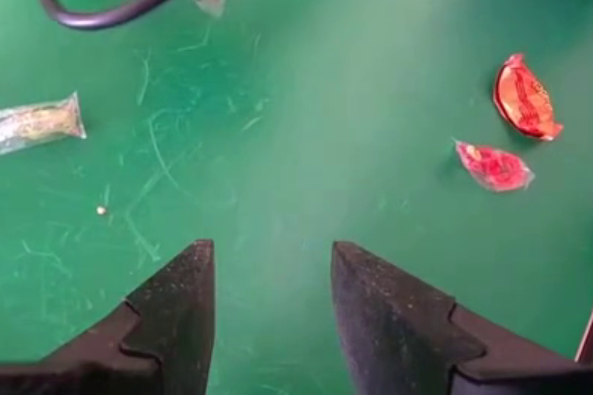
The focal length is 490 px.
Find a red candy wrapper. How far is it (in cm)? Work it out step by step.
Position in the image: (522, 103)
Edge pixels: (501, 70), (548, 139)
Size in pixels = √((548 - 501)² + (139 - 70)²) = 83 px
Actual size ≈ 6.7 cm
Distance = focal length · actual size / size in pixels = 490 · 6.7 / 83 = 39.6 cm
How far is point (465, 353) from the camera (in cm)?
6.1
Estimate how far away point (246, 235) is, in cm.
37.4
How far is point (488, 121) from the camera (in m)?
0.41
